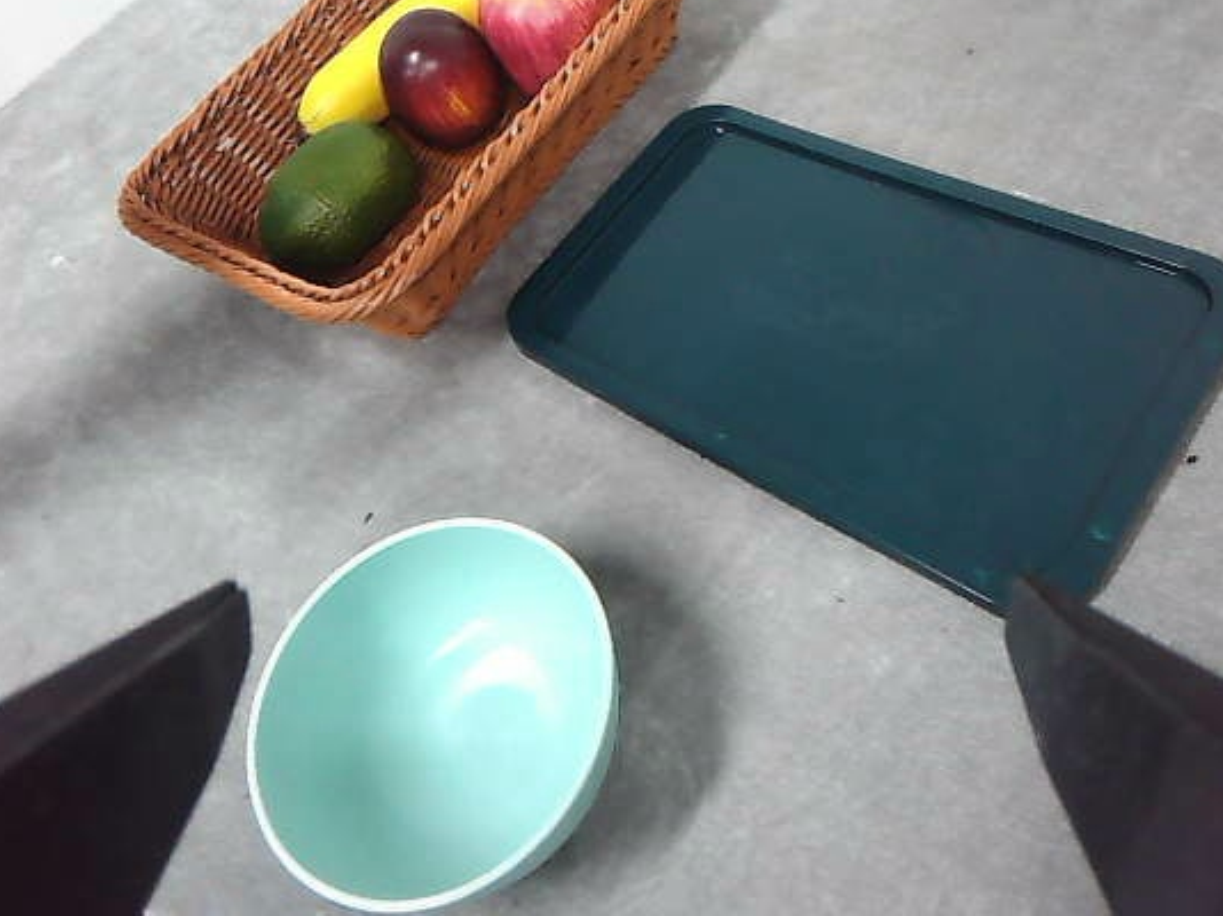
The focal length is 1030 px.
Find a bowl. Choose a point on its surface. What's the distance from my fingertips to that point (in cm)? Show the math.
Where the fingertips would meet: at (635, 611), depth: about 12.3 cm
Bowl: at (438, 711), depth: about 37.0 cm
Forward = object depth - fingertip depth = 37.0 - 12.3 = 24.7 cm
Right of the fingertips: about -6.8 cm
Down from the fingertips: about 9.5 cm
Total distance = sqrt(forward^2 + right^2 + down^2) = sqrt(24.7^2 + (-6.8)^2 + 9.5^2) = 27.3 cm
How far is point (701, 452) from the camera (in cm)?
40.5
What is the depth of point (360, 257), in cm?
50.9
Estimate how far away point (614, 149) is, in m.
0.53
